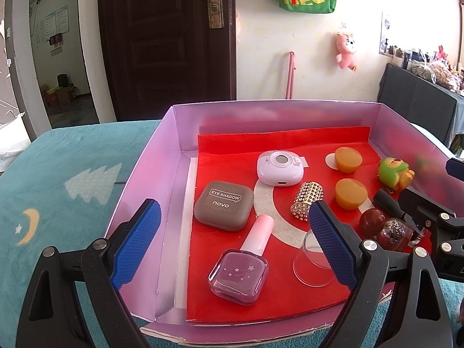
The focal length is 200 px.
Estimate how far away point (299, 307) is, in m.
0.10
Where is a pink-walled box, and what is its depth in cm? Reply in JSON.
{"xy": [151, 173], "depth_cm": 16.3}
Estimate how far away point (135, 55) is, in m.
0.90
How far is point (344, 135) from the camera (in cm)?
26.0
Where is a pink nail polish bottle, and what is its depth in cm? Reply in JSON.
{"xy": [239, 272], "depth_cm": 11.4}
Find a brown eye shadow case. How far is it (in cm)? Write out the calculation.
Pixel: (224, 205)
Edges: (198, 198), (249, 212)
Size in the image = √((249 − 198)² + (212 − 198)²) = 53 px
Physical size ≈ 4.7 cm
Distance from the camera = focal length × physical size / size in the image = 200 × 4.7 / 53 = 17.7 cm
